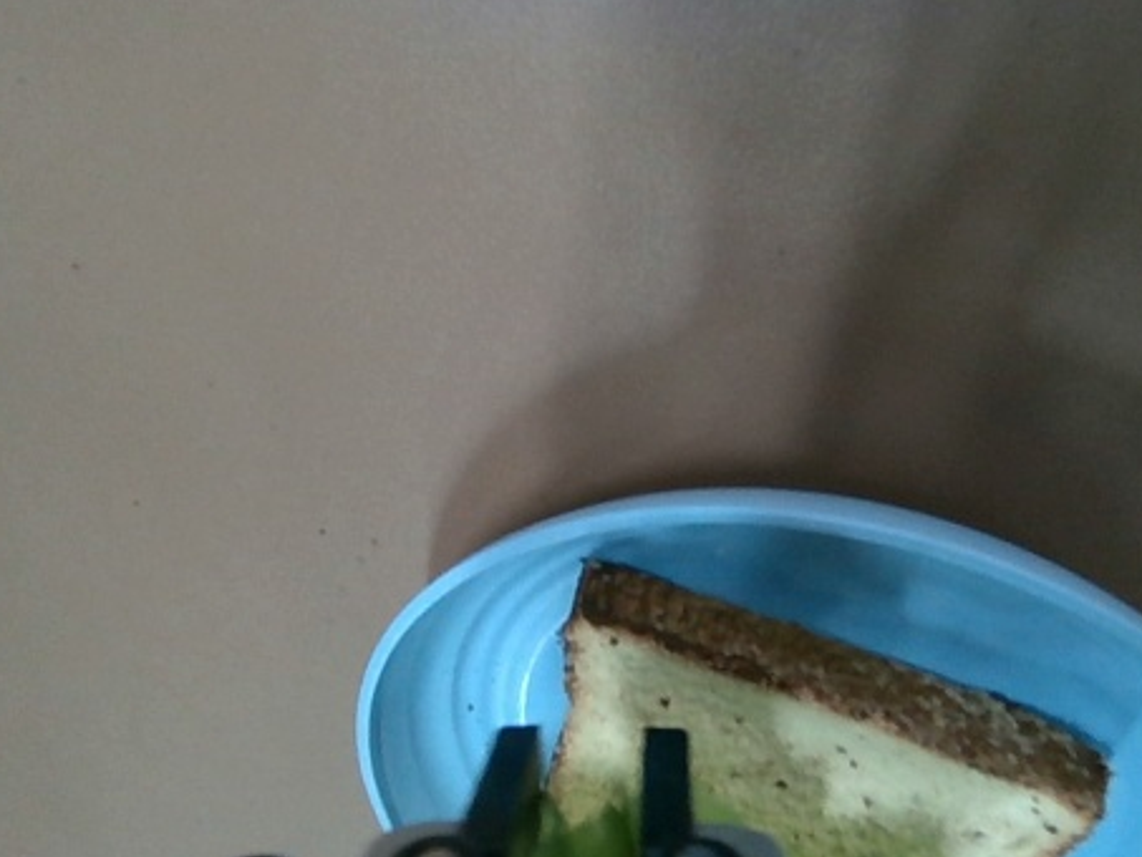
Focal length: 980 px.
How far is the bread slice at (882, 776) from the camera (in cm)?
19.1
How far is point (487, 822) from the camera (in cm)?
12.9
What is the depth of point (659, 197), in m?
0.160
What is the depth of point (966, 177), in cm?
14.5
